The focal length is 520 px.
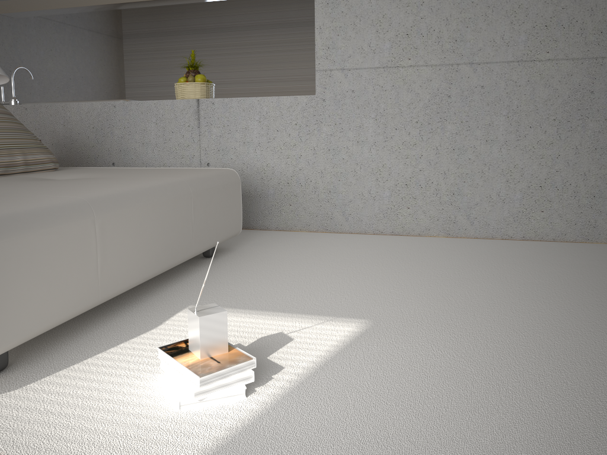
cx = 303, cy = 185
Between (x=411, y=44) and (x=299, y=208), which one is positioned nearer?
(x=411, y=44)

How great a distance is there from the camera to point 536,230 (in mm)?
3510

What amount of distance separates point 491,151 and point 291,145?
4.63ft

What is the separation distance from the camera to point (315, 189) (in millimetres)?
3888

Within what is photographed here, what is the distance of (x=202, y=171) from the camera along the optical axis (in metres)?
3.17

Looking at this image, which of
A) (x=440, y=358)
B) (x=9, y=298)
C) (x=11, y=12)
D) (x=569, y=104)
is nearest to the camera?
(x=9, y=298)

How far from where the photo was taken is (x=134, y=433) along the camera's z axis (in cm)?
133

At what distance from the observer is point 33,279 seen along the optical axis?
5.54 feet

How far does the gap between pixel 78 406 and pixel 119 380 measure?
17cm

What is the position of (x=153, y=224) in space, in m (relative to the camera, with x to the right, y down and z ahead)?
(-0.68, 0.18, 2.37)

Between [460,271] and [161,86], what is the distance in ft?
22.9

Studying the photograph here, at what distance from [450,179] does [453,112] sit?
0.46 metres

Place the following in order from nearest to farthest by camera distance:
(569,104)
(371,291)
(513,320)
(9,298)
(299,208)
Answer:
(9,298)
(513,320)
(371,291)
(569,104)
(299,208)

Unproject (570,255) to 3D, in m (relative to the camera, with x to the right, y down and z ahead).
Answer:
(1.57, 0.41, 3.09)

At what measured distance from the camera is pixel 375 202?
3.78m

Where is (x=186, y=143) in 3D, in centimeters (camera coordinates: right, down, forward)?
(-92, -33, 413)

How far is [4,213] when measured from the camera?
64.7 inches

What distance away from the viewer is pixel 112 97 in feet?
27.9

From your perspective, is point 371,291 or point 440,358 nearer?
point 440,358

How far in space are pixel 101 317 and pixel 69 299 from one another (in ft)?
1.12

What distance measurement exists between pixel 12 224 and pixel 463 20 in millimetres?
2973

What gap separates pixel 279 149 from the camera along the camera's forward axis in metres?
3.93

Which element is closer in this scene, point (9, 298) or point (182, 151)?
point (9, 298)
